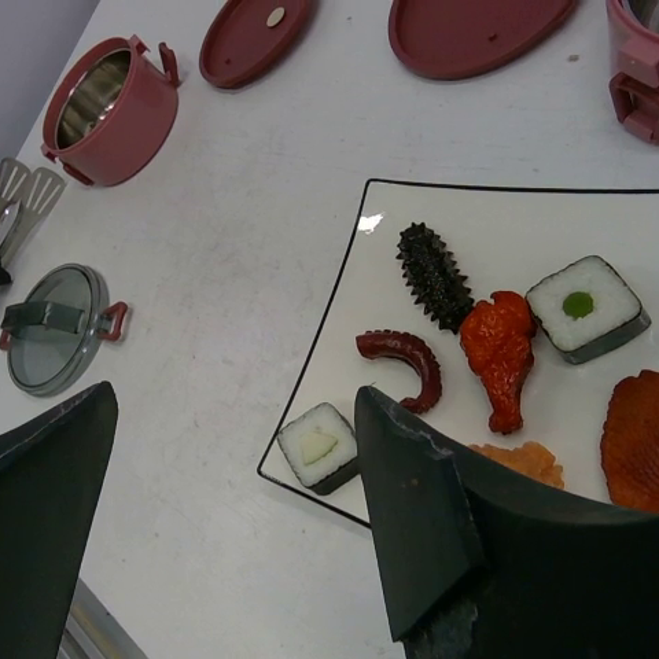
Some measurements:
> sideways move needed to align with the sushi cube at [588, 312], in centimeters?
Roughly 16.7 cm right.
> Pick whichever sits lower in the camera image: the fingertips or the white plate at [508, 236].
In the camera image, the fingertips appear lower than the white plate at [508, 236].
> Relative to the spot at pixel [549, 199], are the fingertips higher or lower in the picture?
In the picture, the fingertips appear lower than the spot at pixel [549, 199].
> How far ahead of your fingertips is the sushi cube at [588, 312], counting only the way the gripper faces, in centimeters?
9.3 cm.
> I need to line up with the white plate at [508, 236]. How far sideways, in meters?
0.158 m right, roughly.
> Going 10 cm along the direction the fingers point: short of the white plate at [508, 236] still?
Yes
